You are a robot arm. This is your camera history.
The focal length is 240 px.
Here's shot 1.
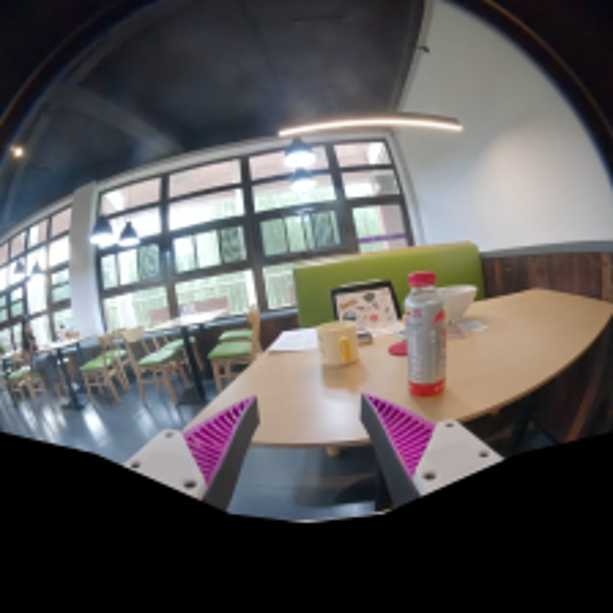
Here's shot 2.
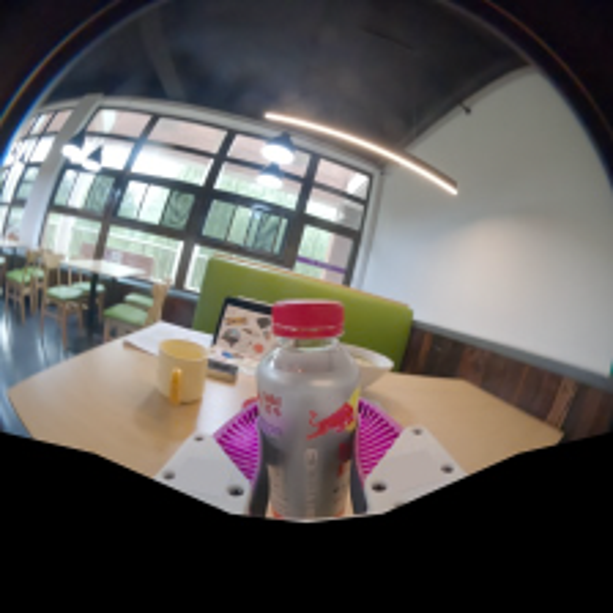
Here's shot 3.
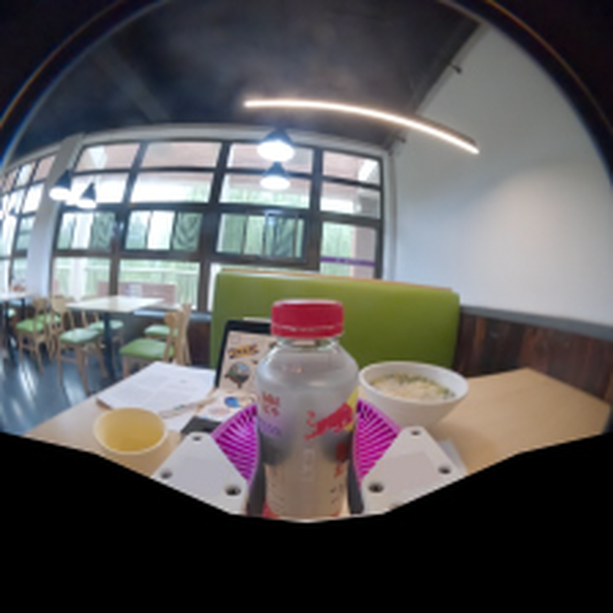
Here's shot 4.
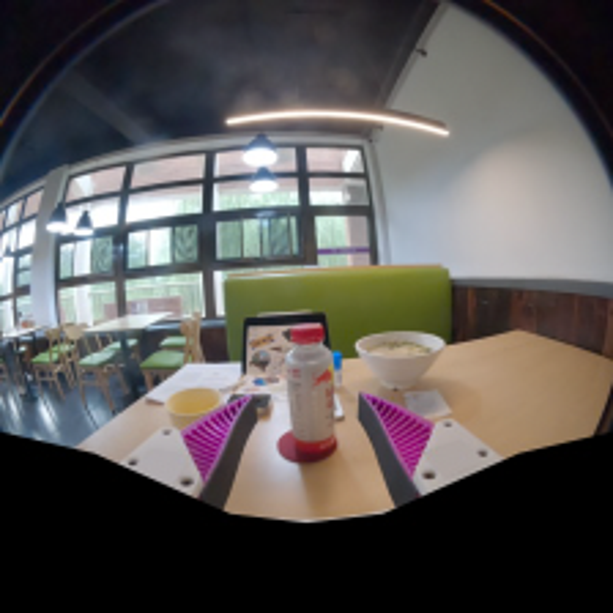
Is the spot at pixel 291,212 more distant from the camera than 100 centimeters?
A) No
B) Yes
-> B)
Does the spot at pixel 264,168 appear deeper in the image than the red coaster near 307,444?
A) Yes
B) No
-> A)
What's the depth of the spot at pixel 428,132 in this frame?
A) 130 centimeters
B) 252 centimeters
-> A)
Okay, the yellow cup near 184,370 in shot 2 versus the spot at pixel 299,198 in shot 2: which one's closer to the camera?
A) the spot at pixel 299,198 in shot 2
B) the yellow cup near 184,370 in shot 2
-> B)
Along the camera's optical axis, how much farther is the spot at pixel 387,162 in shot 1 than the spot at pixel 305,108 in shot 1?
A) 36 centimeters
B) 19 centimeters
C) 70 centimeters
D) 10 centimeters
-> C)
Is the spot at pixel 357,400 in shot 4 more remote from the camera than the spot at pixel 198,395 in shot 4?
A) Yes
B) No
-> A)
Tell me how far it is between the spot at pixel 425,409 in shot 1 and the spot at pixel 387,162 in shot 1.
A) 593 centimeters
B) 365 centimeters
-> B)
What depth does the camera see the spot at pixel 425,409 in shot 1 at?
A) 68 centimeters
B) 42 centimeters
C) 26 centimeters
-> C)
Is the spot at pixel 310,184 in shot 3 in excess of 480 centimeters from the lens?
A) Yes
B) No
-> B)
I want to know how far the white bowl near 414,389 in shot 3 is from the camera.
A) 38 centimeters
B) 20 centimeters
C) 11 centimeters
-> A)
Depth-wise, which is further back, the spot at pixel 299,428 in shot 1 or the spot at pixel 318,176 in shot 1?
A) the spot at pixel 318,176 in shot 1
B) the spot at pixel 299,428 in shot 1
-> A)
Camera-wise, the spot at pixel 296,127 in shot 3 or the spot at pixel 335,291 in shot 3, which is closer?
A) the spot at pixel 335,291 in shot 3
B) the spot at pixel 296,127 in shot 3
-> A)
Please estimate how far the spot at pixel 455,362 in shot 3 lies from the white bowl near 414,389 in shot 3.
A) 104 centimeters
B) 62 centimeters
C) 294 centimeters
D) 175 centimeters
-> A)
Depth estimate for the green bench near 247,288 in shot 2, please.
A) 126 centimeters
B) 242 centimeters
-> A)
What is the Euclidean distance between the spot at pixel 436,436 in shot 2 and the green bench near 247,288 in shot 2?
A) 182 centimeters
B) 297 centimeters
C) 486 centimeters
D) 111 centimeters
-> D)
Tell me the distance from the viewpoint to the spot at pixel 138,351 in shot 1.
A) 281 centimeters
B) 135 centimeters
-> A)
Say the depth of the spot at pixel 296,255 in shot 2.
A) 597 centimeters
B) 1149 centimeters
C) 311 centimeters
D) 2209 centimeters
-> C)
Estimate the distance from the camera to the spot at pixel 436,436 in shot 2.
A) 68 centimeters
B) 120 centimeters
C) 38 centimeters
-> C)
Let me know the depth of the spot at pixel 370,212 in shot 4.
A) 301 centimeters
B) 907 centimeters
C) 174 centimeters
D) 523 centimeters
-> A)
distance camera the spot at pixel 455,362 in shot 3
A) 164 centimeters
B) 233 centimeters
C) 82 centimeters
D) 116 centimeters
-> D)
